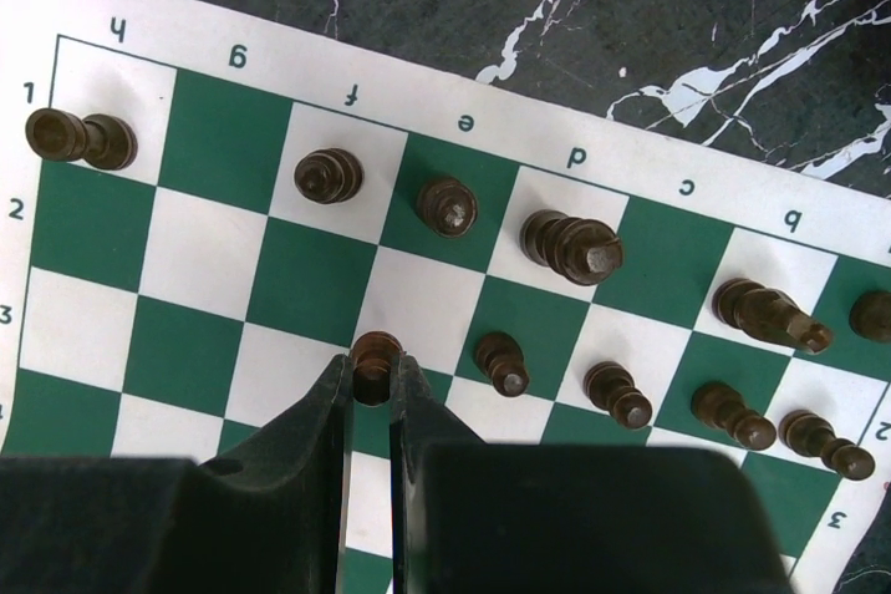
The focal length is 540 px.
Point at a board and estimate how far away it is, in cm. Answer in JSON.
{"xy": [171, 288], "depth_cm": 18.1}
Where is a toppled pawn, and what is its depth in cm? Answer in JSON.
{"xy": [69, 138], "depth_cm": 14.1}
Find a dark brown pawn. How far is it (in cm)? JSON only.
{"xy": [805, 431], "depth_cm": 18.2}
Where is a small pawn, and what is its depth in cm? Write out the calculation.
Pixel: (611, 391)
Edges: (604, 410), (633, 381)
Apparent size = √((633 - 604)² + (410 - 381)²) = 41 px
Real size ≈ 1.3 cm
Depth = focal length × real size / apparent size = 540 × 1.3 / 41 = 17.1 cm
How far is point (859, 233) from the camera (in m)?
0.175
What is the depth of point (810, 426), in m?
0.182
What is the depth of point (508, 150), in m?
0.170
